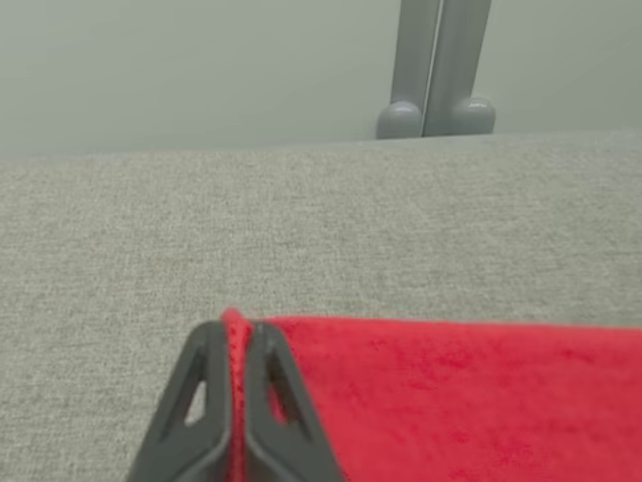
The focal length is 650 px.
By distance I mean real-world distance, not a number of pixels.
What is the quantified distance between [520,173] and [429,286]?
0.296ft

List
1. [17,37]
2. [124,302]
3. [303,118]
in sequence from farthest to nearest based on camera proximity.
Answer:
[303,118] > [17,37] > [124,302]

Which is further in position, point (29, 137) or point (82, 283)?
point (29, 137)

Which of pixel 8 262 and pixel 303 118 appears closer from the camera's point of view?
pixel 8 262

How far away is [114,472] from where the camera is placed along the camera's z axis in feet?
0.492

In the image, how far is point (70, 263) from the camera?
21.7 cm

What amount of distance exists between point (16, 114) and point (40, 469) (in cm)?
50.1

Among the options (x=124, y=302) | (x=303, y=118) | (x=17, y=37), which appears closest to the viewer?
(x=124, y=302)

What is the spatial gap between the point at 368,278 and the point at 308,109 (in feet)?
1.362

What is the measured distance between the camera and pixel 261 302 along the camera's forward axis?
20.1cm

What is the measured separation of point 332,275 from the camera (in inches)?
8.34

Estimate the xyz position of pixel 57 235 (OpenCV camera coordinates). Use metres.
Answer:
(-0.097, -0.003, 0.232)

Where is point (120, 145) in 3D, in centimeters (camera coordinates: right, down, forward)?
(-18.7, -9.2, 60.1)

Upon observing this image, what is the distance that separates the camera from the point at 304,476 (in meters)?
0.073

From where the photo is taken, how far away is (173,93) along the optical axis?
0.579 m

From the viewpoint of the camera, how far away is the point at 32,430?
0.159m

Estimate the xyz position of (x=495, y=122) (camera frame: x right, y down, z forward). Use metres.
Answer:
(0.156, -0.106, 0.630)

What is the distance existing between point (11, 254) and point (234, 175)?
9.7 cm

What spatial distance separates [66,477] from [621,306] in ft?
0.535

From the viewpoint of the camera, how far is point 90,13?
53.1 centimetres

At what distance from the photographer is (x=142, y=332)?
7.44 inches

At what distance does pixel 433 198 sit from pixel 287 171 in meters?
0.062
